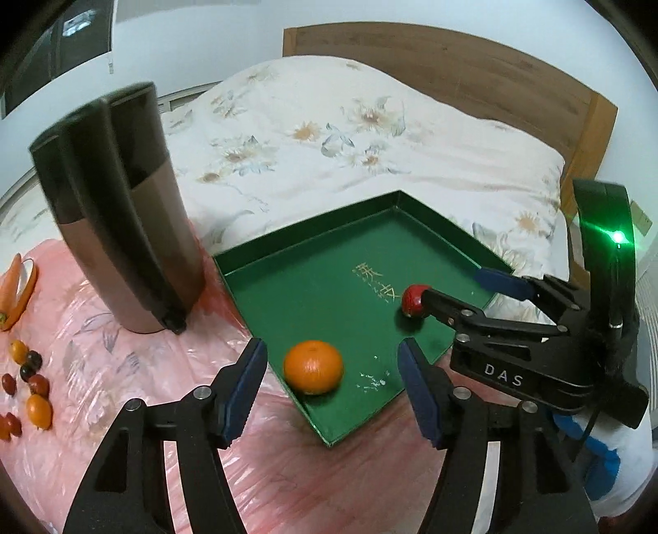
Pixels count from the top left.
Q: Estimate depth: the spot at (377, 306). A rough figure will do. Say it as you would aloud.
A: twenty-six centimetres
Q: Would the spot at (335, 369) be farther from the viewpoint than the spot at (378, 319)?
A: no
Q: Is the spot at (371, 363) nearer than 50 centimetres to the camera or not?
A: yes
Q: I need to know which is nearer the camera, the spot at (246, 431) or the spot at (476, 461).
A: the spot at (476, 461)
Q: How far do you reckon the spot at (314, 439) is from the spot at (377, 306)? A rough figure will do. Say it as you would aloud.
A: fifteen centimetres
